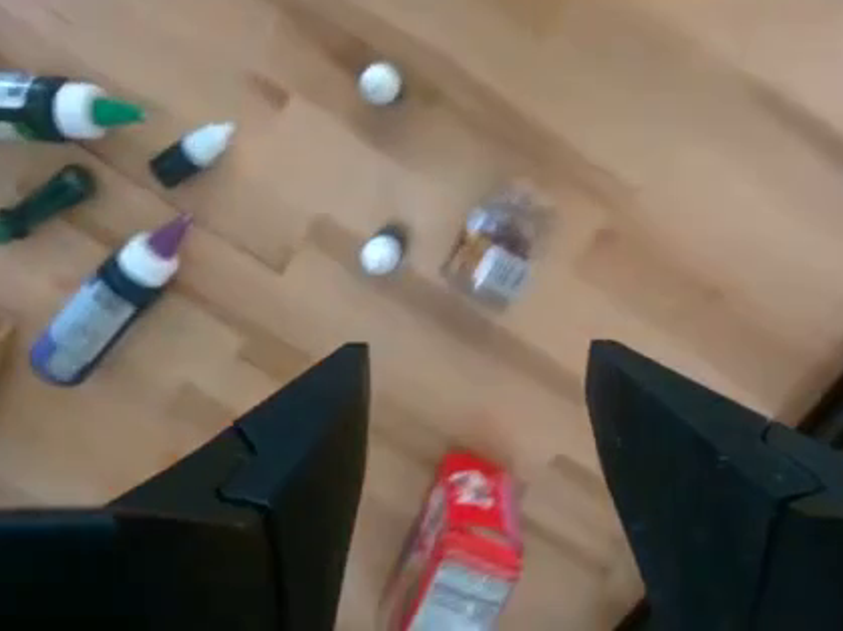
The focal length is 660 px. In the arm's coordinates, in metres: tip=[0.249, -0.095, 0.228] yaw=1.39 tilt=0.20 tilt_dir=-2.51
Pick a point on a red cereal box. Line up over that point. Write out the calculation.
Red cereal box: at (455, 573)
Spot straight below the gripper: (519, 201)
Offset right in the picture ≈ -0.023 m
Offset up in the picture ≈ -0.168 m
Picture right, in the arm's axes = (cos(yaw), sin(yaw)) = (cos(1.39), sin(1.39)) = (0.180, 0.984)
Picture up, in the arm's axes = (-sin(yaw), cos(yaw)) = (-0.984, 0.180)
Move = offset right × picture right + offset up × picture up = -0.023 × (0.180, 0.984) + (-0.168) × (-0.984, 0.180) = (0.161, -0.053) m
New position = tip + move = (0.249, -0.095) + (0.161, -0.053) = (0.410, -0.148) m
Distance to move = √(0.161² + (-0.053)²) = 0.169 m
Already lined up (within 0.02 m)? 0.169 ≥ 0.02, so no
